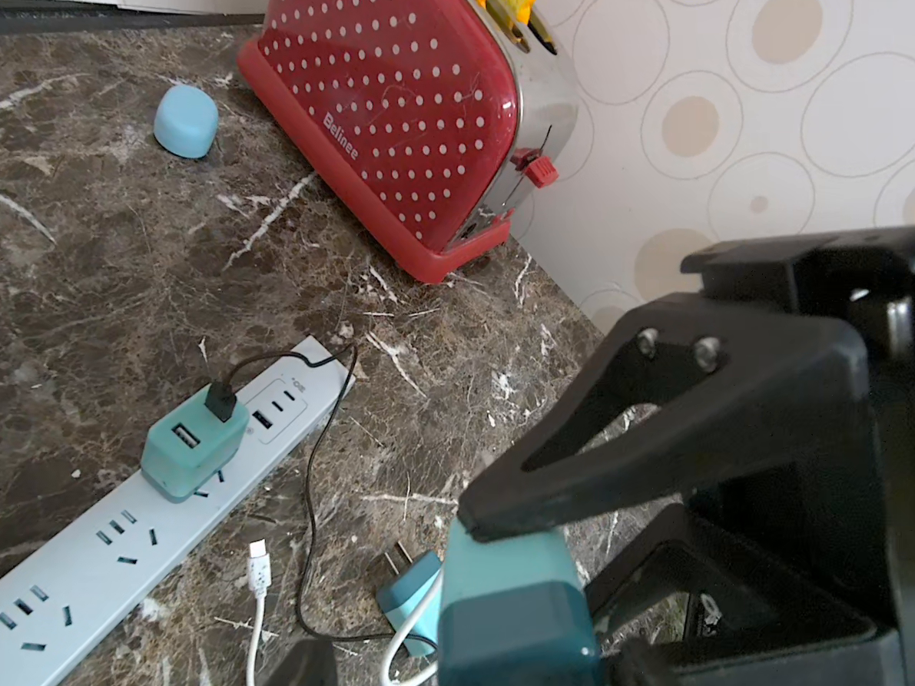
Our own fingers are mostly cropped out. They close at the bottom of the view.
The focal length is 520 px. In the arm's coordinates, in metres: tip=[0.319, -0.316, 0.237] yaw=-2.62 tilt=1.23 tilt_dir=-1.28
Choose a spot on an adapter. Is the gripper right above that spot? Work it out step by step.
Adapter: at (523, 678)
Going straight down, the gripper lands at: (468, 663)
Error right in the picture ≈ -0.001 m
Error up in the picture ≈ -0.005 m
Picture right, in the arm's axes = (cos(yaw), sin(yaw)) = (cos(-2.62), sin(-2.62)) = (-0.867, -0.498)
Picture up, in the arm's axes = (-sin(yaw), cos(yaw)) = (0.498, -0.867)
Move = error right × picture right + error up × picture up = -0.001 × (-0.867, -0.498) + (-0.005) × (0.498, -0.867) = (-0.002, 0.005) m
Target = tip + move = (0.319, -0.316) + (-0.002, 0.005) = (0.317, -0.311) m
Distance to move = √((-0.002)² + 0.005²) = 0.005 m
Lined up (within 0.02 m)? 0.005 < 0.02, so yes
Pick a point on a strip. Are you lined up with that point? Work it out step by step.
Strip: at (57, 598)
Going straight down, the gripper lands at: (468, 663)
Error right in the picture ≈ -0.084 m
Error up in the picture ≈ 0.048 m
Picture right, in the arm's axes = (cos(yaw), sin(yaw)) = (cos(-2.62), sin(-2.62)) = (-0.867, -0.498)
Picture up, in the arm's axes = (-sin(yaw), cos(yaw)) = (0.498, -0.867)
Move = error right × picture right + error up × picture up = -0.084 × (-0.867, -0.498) + 0.048 × (0.498, -0.867) = (0.097, 0.000) m
Target = tip + move = (0.319, -0.316) + (0.097, 0.000) = (0.416, -0.316) m
Distance to move = √(0.097² + 0.000²) = 0.097 m
Lined up (within 0.02 m)? 0.097 ≥ 0.02, so no
